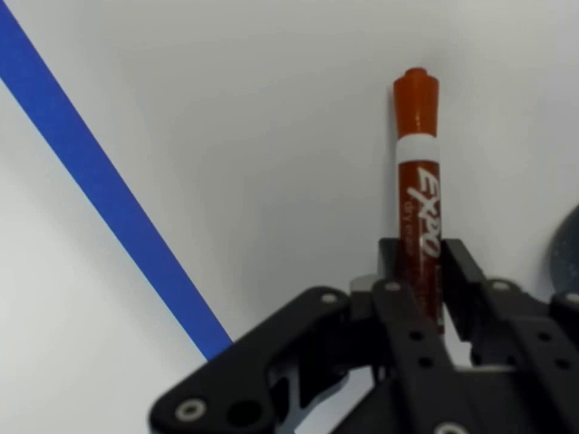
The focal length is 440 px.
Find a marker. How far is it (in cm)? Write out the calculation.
Location: (416, 88)
Opposite edges: (398, 200), (439, 199)
Apparent size = sqrt((439 - 398)^2 + (200 - 199)^2) = 41 px
True size ≈ 1.5 cm
Distance from the camera = focal length * true size / apparent size = 440 * 1.5 / 41 = 16.1 cm
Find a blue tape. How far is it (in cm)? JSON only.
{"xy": [110, 193], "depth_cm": 21.8}
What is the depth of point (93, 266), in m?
0.242
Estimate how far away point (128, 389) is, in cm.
29.4
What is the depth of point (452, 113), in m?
0.187
